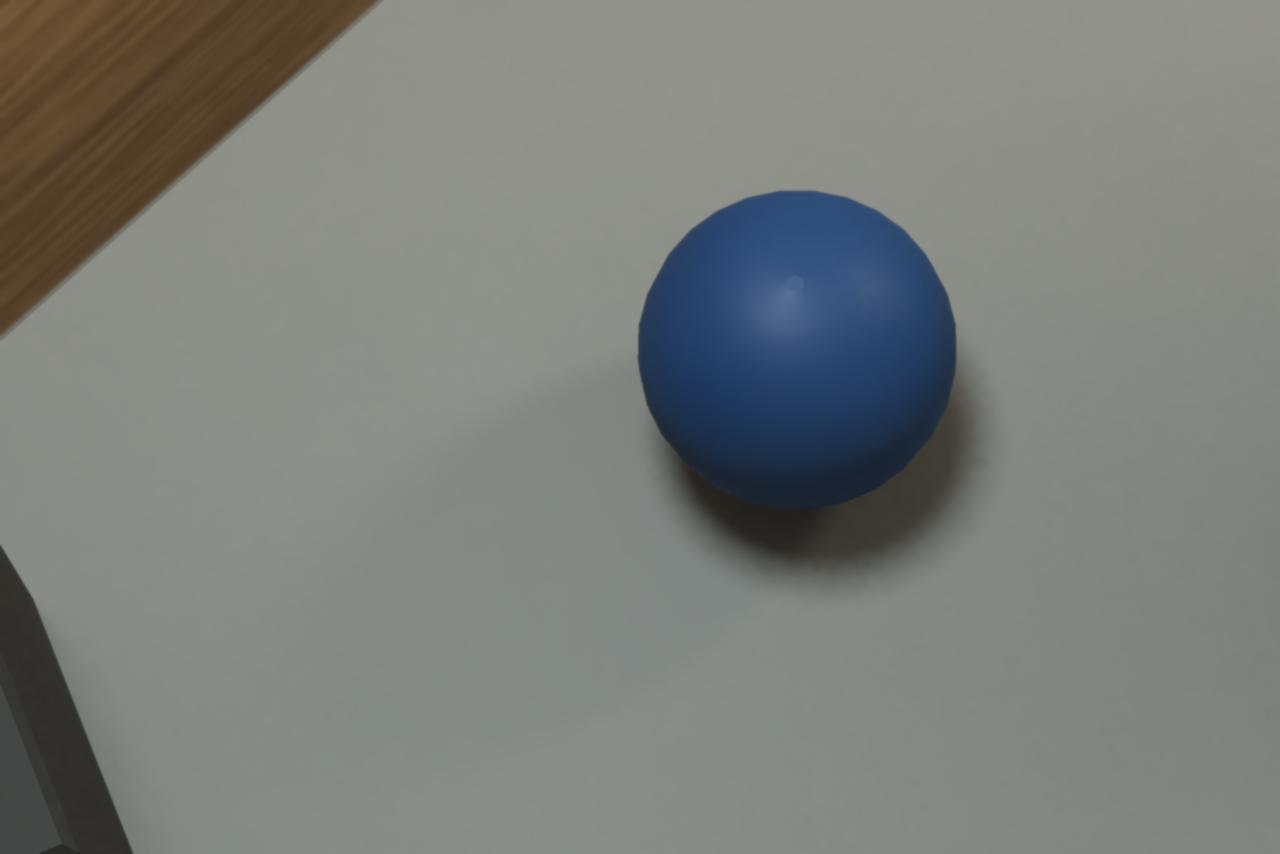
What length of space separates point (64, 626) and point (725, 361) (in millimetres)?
159

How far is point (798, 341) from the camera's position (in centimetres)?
74.1

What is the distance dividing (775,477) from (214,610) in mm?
129

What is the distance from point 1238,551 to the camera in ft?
2.585

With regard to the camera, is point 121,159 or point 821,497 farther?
point 121,159

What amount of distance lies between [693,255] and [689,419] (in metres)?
0.034

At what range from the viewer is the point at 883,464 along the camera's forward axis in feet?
2.487

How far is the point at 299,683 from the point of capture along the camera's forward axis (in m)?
0.787

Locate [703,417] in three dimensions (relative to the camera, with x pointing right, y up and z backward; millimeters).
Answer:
(13, 2, -752)

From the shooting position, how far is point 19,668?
67.6 centimetres

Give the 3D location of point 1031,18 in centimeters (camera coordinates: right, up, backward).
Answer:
(8.9, 9.2, -83.8)

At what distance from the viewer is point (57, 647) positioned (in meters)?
0.793

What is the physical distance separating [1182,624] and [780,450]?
0.100 m

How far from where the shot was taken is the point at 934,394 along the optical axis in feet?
2.487

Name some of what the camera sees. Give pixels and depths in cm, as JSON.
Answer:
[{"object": "ball", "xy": [797, 349], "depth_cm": 74.1}]

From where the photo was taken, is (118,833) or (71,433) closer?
(118,833)

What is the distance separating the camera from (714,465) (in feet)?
2.491

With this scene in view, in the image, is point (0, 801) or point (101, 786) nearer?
point (0, 801)
